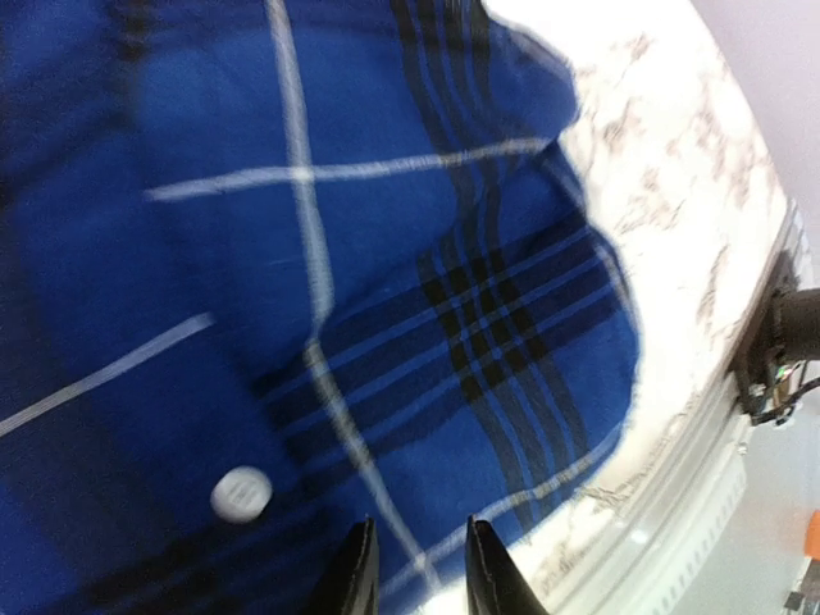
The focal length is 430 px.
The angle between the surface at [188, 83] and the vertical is 81°.
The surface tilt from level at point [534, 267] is 28°.
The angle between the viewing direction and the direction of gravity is 25°.
